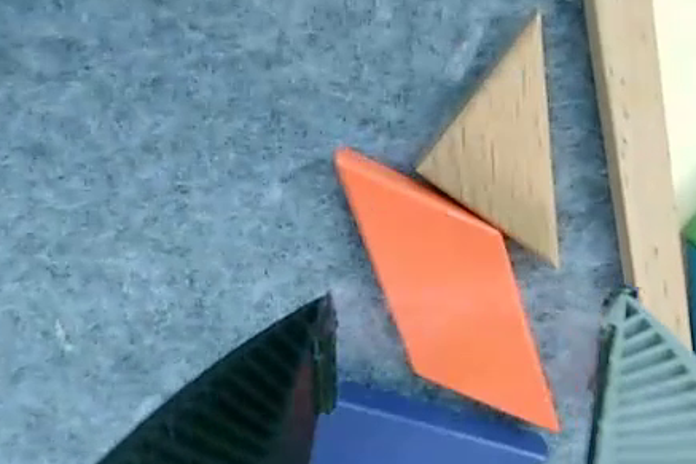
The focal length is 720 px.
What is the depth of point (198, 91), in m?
0.136
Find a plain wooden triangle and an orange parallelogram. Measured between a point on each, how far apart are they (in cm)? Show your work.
Plain wooden triangle: pixel (502, 147), depth ≈ 12.8 cm
Orange parallelogram: pixel (451, 290), depth ≈ 13.9 cm
Offset across the image ≈ 2.8 cm
Depth offset = 13.9 - 12.8 = 1.1 cm
Distance = √(offset across the image² + depth offset²) = √(2.8² + 1.1²) = 3.0 cm
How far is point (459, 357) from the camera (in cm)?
14.4
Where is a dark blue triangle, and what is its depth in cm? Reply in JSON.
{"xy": [411, 455], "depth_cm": 15.3}
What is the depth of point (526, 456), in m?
0.153
